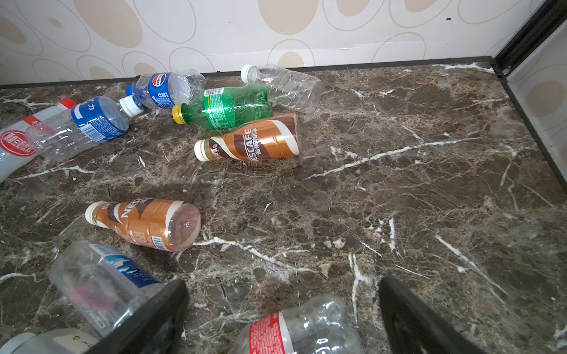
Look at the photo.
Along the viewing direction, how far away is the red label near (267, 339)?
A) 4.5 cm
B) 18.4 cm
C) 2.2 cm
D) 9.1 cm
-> B
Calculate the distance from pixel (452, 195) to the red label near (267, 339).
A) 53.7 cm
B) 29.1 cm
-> B
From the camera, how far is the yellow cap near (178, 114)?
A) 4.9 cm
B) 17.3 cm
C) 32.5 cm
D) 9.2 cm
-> C
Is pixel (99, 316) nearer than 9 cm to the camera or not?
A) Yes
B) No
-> B
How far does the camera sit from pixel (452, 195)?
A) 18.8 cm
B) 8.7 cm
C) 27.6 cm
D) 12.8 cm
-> C
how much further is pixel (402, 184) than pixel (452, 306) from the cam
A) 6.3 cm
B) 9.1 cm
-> A
